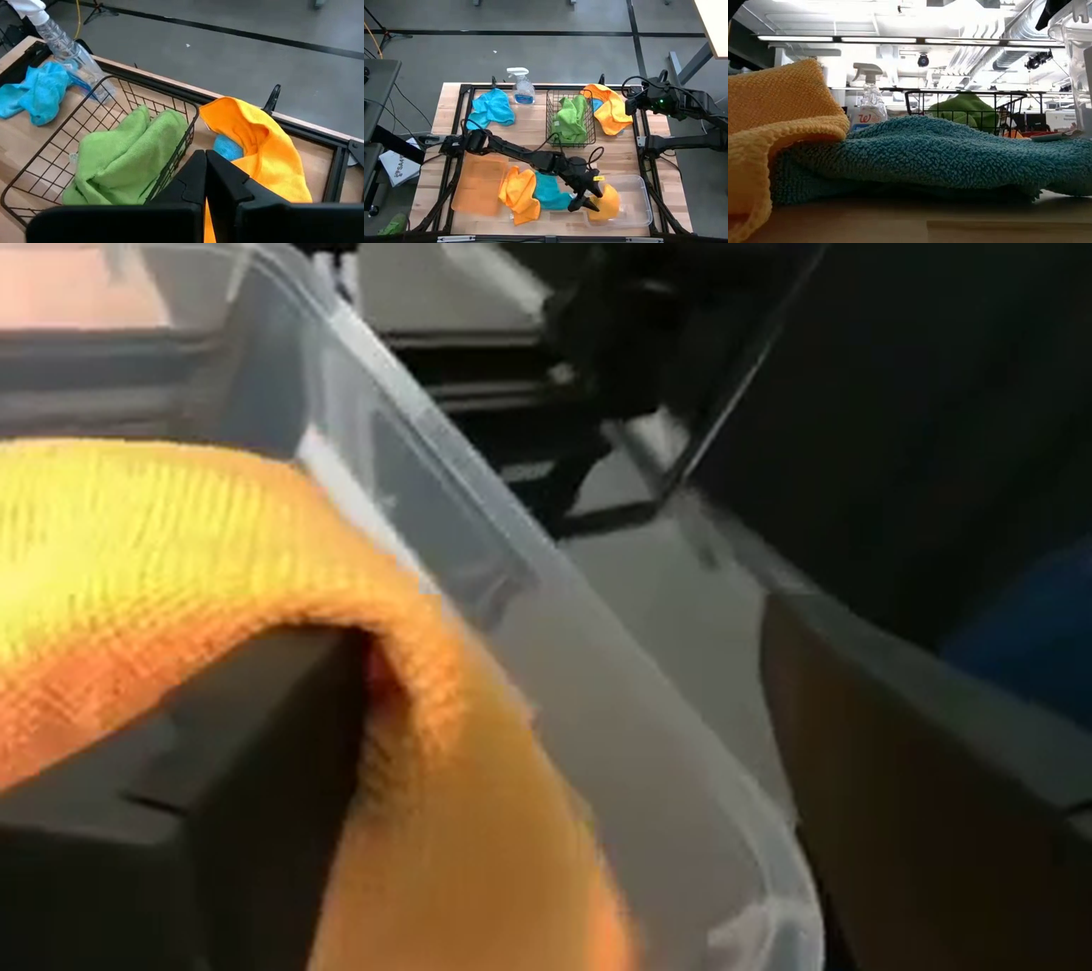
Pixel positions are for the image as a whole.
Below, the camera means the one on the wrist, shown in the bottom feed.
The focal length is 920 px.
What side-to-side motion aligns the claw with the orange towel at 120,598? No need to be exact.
5 cm left.
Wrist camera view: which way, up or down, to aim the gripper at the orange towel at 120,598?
Up.
